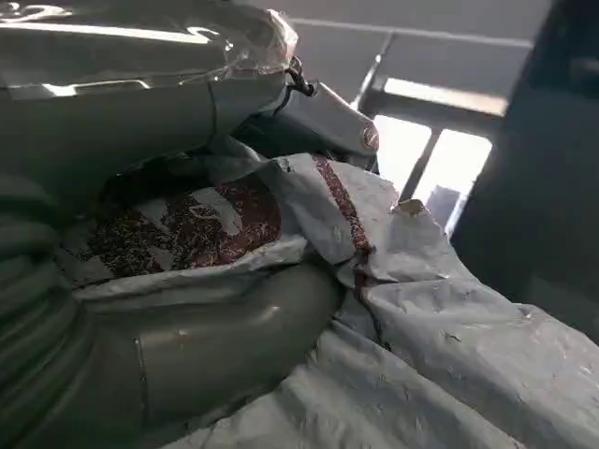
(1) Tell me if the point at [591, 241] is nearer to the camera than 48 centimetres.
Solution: Yes
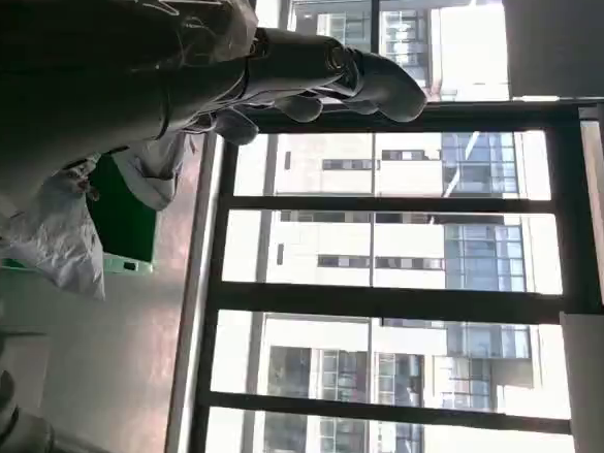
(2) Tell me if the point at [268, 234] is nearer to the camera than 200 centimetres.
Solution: No
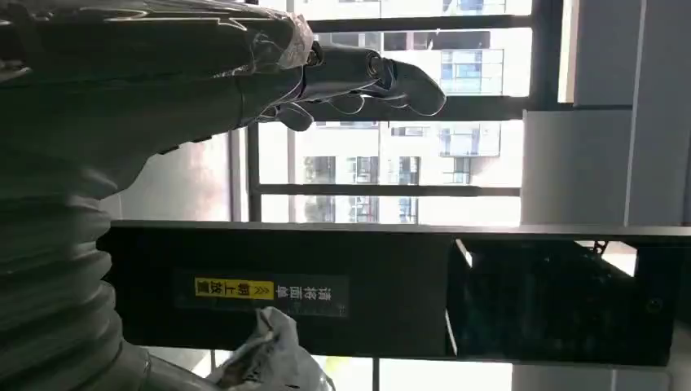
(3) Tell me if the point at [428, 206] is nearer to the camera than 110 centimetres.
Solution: No
